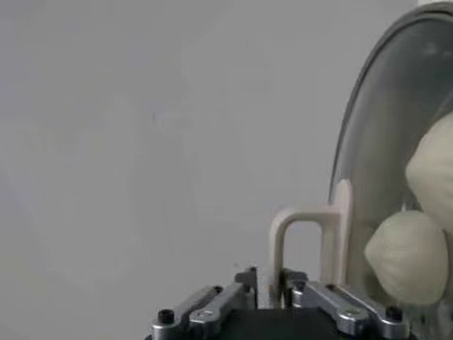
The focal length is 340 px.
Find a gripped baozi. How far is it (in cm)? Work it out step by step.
Pixel: (407, 249)
Edges: (406, 211), (406, 302)
Span in the image = 302 - 211 = 91 px
True span ≈ 7.2 cm
Distance = focal length × true span / span in the image = 340 × 7.2 / 91 = 26.9 cm
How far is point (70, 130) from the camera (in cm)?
53.6
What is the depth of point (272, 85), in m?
0.520
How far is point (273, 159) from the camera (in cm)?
53.2
